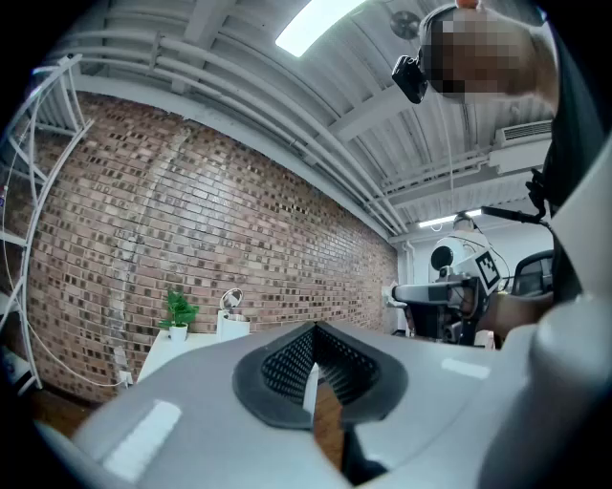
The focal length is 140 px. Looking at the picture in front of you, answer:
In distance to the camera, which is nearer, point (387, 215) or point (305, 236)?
point (305, 236)

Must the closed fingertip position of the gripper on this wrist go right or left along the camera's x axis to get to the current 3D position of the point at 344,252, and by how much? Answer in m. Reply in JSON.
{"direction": "right", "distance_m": 0.479}

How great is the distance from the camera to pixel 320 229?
168.1 centimetres

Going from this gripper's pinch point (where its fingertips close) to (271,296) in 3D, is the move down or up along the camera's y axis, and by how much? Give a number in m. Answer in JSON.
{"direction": "down", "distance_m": 0.363}

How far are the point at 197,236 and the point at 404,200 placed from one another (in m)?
2.97

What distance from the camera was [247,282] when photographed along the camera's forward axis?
1.03 meters

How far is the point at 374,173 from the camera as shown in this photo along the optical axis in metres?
2.11

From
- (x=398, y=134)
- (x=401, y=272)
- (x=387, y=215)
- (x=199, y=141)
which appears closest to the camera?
(x=199, y=141)

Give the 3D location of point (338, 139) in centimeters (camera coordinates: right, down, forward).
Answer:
(32.0, -118.2, 136.7)

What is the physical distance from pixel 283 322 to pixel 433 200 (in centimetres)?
349.3

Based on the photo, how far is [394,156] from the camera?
1.70 meters

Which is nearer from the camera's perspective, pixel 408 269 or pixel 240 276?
pixel 240 276

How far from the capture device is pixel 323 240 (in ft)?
5.54

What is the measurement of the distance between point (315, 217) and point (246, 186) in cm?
82.1

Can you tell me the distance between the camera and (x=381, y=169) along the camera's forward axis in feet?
6.51

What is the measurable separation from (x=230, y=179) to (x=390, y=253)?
3517mm

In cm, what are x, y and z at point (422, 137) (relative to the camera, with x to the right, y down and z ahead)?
(144.1, -140.0, 128.7)

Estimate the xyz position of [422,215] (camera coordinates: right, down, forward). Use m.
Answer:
(2.746, -0.759, 2.943)

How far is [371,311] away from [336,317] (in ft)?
3.22

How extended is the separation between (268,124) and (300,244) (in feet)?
4.01

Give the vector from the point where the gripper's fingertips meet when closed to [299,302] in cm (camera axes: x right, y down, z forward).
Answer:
(-9.6, 47.9, 120.7)

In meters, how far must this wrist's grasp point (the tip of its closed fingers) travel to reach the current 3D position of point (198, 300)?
1.04

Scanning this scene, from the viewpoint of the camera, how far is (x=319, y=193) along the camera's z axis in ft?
5.87

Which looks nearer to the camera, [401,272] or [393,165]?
[393,165]

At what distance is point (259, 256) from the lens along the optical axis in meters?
1.13

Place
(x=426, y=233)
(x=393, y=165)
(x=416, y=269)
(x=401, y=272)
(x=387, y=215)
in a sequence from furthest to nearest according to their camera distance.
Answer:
1. (x=401, y=272)
2. (x=416, y=269)
3. (x=426, y=233)
4. (x=387, y=215)
5. (x=393, y=165)

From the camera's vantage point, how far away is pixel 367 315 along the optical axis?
82.97 inches
